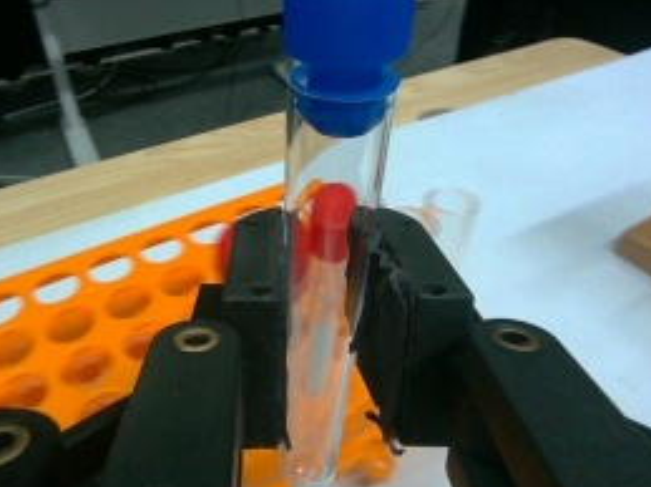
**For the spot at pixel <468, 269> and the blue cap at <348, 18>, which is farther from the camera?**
The spot at pixel <468, 269> is farther.

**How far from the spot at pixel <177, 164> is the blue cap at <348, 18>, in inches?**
I get 14.3 inches.

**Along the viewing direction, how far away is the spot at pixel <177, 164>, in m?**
About 0.400 meters from the camera.

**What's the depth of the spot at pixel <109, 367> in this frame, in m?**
Looks like 0.185 meters.

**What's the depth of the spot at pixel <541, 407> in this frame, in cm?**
Roughly 6.1 centimeters from the viewpoint.

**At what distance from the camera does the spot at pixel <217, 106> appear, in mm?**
It's about 1764 millimeters away.

